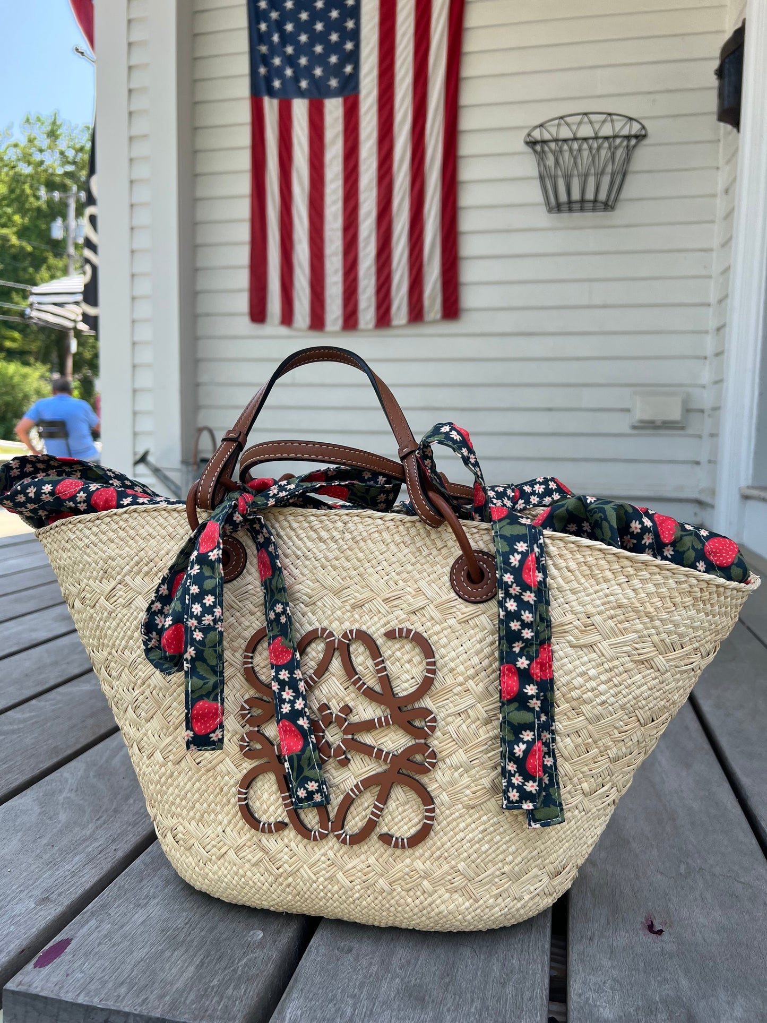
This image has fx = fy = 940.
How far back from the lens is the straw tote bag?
58.5 cm
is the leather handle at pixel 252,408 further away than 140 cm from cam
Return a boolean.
false
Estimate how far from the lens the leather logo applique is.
59.2 cm
